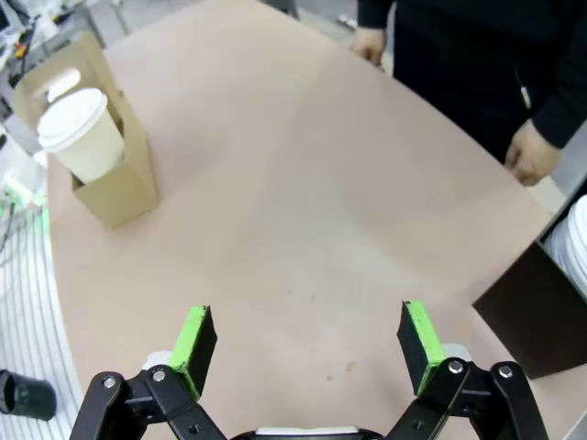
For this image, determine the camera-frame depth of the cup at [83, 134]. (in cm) I'd estimate 29.1cm.
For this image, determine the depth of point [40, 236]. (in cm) About 63.4cm from the camera.
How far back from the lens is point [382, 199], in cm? 38.4cm or so.
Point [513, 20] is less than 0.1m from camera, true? No.
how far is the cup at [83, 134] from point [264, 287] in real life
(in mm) Somewhere around 254mm.
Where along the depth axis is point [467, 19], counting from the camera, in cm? 35.5cm.
